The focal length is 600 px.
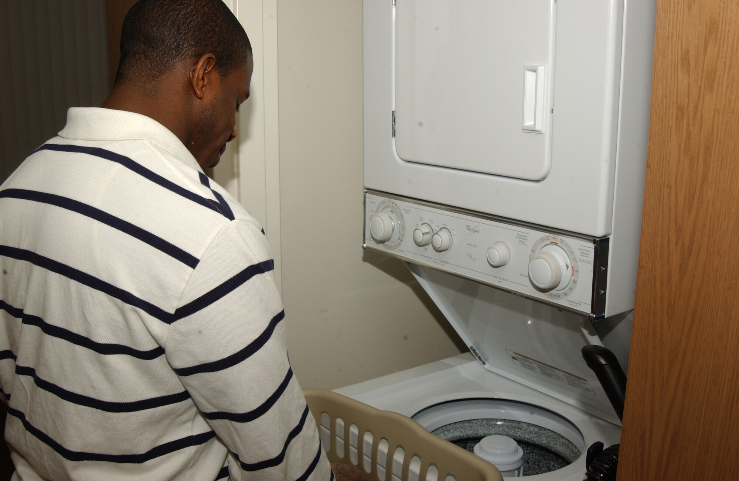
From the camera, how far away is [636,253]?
104 centimetres

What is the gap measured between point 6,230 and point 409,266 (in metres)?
0.96

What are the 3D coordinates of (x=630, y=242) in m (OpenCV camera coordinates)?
(0.44, 0.00, 1.02)

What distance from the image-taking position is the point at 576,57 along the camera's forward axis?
0.96 m

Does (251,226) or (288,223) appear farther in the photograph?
(288,223)

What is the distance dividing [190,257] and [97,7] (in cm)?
302

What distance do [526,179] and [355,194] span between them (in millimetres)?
773

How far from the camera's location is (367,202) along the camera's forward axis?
1.51 meters

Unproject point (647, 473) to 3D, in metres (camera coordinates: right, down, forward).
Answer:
(0.40, 0.33, 0.86)

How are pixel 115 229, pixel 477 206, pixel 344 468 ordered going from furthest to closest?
pixel 344 468 → pixel 477 206 → pixel 115 229

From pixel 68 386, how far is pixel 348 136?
1102 millimetres

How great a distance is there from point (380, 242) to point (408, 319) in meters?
0.54

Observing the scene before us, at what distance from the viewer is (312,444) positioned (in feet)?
3.12

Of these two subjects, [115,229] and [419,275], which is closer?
[115,229]

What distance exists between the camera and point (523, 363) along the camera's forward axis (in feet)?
5.24

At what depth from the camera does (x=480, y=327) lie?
1.61 m

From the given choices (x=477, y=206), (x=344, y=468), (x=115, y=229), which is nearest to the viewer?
(x=115, y=229)

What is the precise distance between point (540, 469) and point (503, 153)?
856mm

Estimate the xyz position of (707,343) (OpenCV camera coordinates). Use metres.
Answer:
(0.43, 0.13, 0.76)

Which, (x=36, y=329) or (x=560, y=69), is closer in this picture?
(x=36, y=329)

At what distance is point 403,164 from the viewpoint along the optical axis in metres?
1.36

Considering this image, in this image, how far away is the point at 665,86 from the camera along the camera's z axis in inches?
30.2

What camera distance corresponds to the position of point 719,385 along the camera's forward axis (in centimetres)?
75
